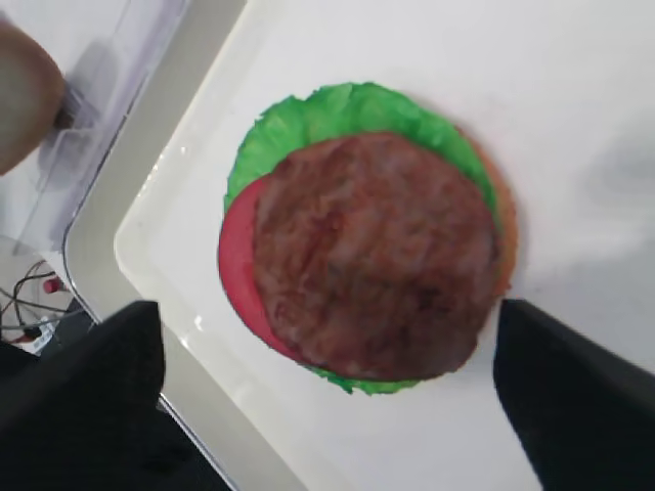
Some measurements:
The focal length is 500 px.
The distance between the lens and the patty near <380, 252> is 5.7 inches.
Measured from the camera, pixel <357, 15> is 8.0 inches away.
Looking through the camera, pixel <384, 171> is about 5.9 inches away.
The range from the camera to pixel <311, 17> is 8.3 inches.
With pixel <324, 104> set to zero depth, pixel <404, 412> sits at -3.9 inches.
